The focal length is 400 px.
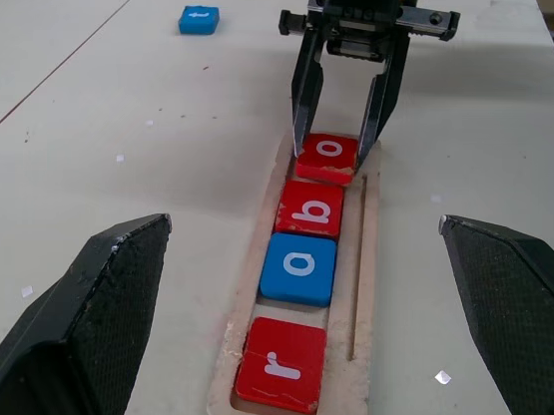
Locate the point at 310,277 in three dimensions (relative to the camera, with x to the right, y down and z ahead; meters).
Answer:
(0.015, 0.032, 0.177)

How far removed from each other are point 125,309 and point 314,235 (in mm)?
129

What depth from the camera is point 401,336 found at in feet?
0.54

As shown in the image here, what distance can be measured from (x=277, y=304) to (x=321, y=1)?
0.522 feet

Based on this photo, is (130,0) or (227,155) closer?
(227,155)

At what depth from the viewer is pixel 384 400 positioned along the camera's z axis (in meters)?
0.15

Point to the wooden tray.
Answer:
(366, 257)

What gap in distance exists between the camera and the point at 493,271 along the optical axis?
8.1cm

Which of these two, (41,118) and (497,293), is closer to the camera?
(497,293)

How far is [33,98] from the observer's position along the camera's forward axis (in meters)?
0.27

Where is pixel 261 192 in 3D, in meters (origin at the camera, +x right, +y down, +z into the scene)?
(-0.009, -0.008, 0.211)

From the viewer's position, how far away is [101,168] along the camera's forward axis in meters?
0.22

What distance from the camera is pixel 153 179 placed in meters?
0.22

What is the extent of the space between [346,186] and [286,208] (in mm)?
37

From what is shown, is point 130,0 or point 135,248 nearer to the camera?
point 135,248

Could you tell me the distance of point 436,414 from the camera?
14.6 cm

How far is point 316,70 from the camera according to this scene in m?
0.22

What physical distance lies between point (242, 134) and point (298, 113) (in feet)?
0.14
